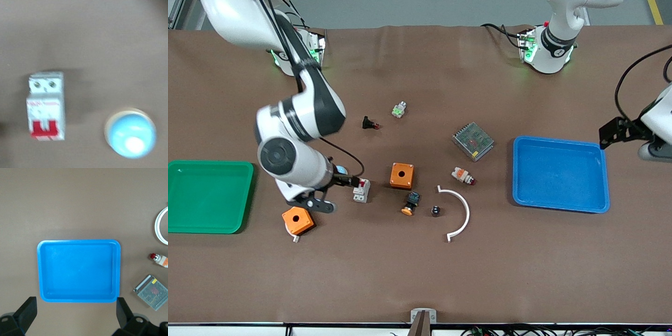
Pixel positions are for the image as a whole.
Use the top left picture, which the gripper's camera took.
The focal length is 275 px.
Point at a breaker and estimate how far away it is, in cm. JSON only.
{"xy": [47, 106], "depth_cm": 30.3}
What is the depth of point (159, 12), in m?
0.335
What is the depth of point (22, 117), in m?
0.373
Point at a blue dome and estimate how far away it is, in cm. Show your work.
Position in the image: (129, 133)
Edges: (104, 133), (156, 133)
Size in pixels = 156 − 104 = 52 px
Physical size ≈ 6.7 cm
Distance from the camera = focal length × physical size / size in pixels = 275 × 6.7 / 52 = 35.4 cm
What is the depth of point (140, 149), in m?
0.342
